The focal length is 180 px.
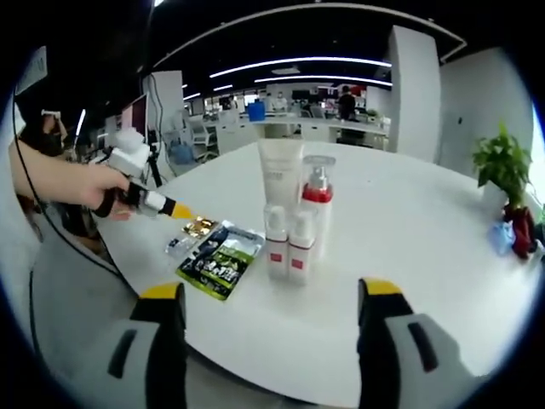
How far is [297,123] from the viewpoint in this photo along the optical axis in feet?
7.642

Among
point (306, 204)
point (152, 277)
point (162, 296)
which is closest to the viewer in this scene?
point (162, 296)

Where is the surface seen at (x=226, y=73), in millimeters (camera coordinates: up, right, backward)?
(4085, -1417, -4416)

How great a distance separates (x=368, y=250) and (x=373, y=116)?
16.525 ft

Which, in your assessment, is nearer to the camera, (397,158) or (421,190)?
(421,190)

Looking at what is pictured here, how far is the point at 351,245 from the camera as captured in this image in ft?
0.981

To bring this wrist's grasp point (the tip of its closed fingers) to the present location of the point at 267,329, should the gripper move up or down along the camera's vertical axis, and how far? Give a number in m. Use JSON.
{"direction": "down", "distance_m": 0.101}

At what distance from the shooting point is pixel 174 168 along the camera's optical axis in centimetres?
319.0

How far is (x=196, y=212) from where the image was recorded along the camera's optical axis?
0.426 metres

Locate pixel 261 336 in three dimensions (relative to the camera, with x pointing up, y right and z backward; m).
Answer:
(-0.162, -0.011, -0.173)

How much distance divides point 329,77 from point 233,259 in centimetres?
616.1

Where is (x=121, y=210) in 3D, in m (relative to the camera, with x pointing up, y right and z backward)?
(-0.012, -0.255, -0.225)

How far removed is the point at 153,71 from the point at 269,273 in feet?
17.453

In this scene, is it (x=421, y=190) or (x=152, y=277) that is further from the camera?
(x=421, y=190)

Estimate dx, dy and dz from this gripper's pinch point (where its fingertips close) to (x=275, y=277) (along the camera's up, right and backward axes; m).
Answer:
(-0.054, -0.005, -0.120)

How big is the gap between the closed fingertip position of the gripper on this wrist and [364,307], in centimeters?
6.5

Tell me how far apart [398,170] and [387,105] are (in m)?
5.579

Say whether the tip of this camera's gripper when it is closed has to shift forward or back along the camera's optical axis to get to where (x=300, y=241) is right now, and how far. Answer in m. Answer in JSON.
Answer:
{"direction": "forward", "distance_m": 0.068}

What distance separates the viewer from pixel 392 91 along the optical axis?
6.157 ft

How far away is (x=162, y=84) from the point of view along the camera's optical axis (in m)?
3.137

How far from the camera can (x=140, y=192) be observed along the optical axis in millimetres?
224

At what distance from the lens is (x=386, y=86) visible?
3.878 metres

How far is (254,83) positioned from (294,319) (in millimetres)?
6378

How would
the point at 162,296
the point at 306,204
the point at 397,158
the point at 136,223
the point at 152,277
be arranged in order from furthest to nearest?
the point at 397,158 → the point at 136,223 → the point at 152,277 → the point at 306,204 → the point at 162,296

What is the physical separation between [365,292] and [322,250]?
0.578ft

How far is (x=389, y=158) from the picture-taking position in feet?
2.602

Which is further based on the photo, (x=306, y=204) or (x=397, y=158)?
(x=397, y=158)
